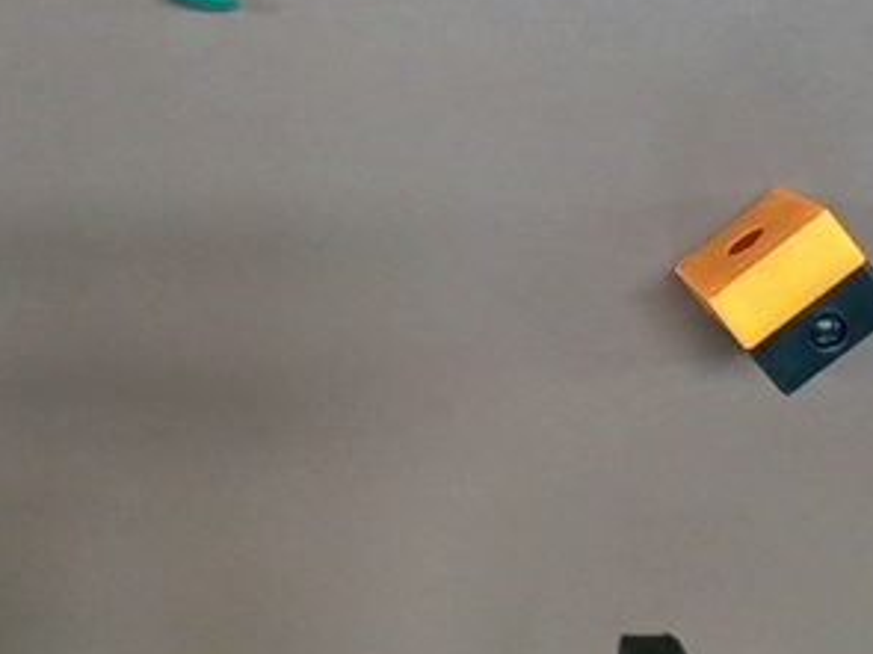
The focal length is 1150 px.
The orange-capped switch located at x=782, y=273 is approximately 7.2 cm in width.
